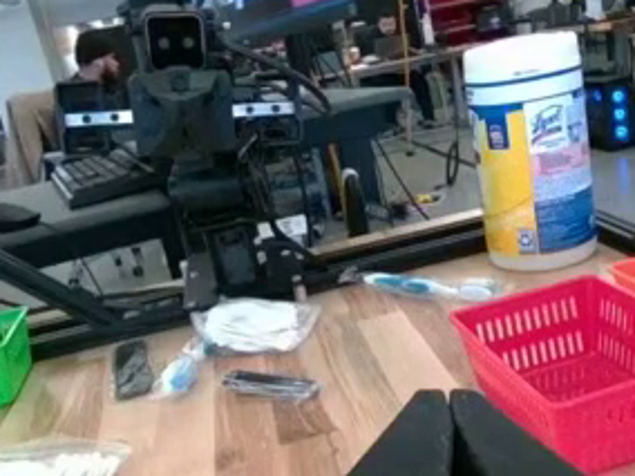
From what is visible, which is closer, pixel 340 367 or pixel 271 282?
pixel 340 367

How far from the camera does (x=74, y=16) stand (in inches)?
198.55

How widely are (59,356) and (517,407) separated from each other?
1.655ft

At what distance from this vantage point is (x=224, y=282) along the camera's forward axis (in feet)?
2.461

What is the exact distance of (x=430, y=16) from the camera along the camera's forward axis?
4929mm

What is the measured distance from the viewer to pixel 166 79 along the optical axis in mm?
561

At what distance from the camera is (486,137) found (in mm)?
676

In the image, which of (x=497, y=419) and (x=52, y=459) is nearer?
(x=497, y=419)

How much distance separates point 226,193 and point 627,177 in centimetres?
405.1

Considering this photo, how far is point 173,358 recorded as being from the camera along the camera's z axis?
0.673m

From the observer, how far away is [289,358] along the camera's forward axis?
0.616 metres

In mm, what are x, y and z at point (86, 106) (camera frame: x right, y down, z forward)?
(-173, -99, 576)

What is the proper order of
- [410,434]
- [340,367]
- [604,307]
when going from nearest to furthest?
[410,434], [604,307], [340,367]

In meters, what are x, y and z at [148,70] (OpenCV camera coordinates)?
(-0.129, -0.129, 0.589)

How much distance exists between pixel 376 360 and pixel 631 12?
15.047ft

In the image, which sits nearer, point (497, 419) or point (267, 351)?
point (497, 419)

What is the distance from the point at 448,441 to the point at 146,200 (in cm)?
112.4

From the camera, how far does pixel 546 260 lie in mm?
680

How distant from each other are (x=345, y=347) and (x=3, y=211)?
714mm

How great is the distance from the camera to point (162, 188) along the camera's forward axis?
120.7cm

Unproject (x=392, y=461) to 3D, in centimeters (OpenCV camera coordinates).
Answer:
(0.8, 2.5, 7.8)

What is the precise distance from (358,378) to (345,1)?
0.645 meters

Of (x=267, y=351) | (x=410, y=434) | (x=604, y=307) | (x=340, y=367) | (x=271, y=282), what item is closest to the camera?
(x=410, y=434)
